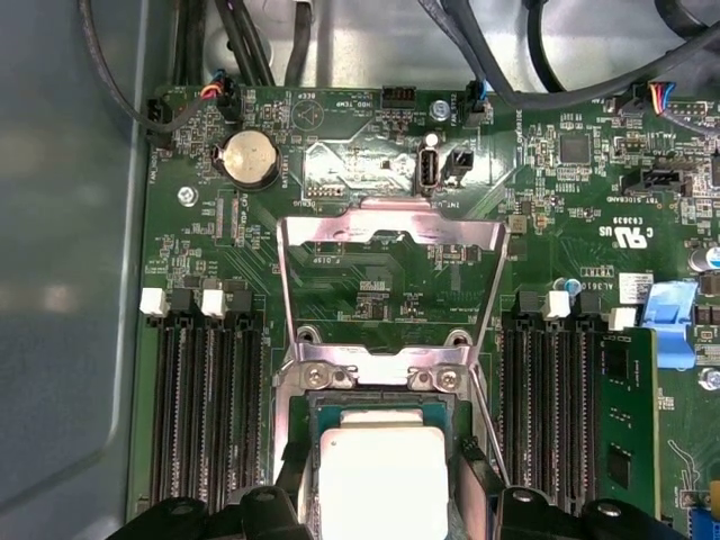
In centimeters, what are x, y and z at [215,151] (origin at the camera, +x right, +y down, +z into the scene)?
(-5.2, -4.5, 16.2)

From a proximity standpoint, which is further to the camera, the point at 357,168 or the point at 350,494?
the point at 357,168

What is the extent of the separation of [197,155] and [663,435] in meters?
0.201

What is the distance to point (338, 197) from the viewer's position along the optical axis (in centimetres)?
16.8

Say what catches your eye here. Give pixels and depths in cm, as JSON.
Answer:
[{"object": "cpu", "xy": [383, 474], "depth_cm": 14.8}]

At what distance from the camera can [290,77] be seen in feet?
0.610

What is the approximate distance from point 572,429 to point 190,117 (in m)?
0.173

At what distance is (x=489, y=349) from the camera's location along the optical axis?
16.2 cm

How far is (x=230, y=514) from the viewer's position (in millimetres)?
98

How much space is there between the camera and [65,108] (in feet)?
0.416

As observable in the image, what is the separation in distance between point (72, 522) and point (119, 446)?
2.7 cm

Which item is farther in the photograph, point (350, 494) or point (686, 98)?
point (686, 98)

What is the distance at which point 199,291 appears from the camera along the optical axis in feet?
0.539

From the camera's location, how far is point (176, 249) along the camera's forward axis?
16.6cm

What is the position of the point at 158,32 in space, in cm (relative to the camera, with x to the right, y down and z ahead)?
(-7.9, -9.6, 17.5)

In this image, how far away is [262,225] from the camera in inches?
6.57
